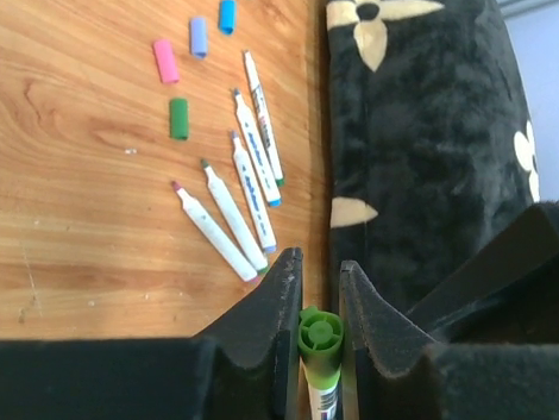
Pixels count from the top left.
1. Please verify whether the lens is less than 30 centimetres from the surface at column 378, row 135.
no
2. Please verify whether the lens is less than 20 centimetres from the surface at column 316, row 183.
no
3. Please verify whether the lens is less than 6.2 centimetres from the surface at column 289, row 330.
no
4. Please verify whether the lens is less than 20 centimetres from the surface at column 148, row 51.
no
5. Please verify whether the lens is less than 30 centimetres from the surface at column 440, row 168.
no
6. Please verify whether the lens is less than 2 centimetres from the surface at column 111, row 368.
no
